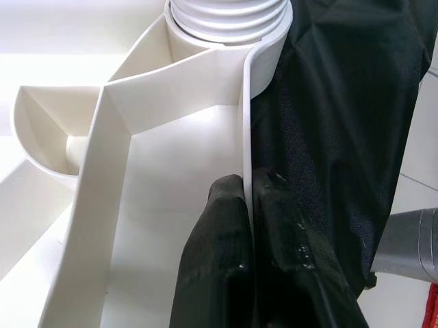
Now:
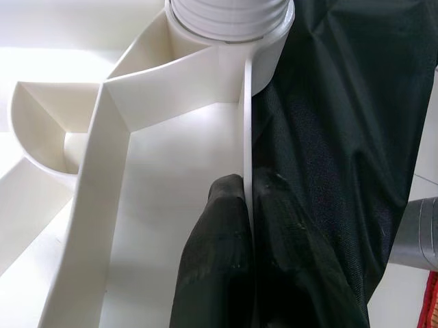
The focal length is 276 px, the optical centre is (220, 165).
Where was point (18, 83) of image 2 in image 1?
[21, 87]
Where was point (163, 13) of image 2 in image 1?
[163, 17]
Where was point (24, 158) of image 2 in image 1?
[26, 161]
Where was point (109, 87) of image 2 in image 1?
[110, 90]
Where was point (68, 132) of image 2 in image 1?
[70, 136]
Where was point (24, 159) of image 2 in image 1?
[26, 161]
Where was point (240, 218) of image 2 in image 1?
on the gripper
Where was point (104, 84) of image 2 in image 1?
[105, 87]
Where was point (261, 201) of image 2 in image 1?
on the gripper
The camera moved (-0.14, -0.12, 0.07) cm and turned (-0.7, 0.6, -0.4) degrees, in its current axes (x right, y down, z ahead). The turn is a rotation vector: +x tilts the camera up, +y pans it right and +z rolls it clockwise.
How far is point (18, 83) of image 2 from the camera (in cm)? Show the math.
Match in image 1: (21, 87)
Lens distortion: small
Corrected for the turn = (21, 87) rotated by (0.7, -0.6, 0.4) degrees = (16, 81)
Parallax in x = 16 − 18 = -2 px, too small to triangulate
Depth ≈ 12.4 cm
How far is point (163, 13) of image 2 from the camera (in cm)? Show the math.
Match in image 1: (163, 17)
Lens distortion: small
Corrected for the turn = (163, 17) rotated by (0.7, -0.6, 0.4) degrees = (161, 12)
Parallax in x = 161 − 163 = -2 px, too small to triangulate
Depth ≈ 12.3 cm
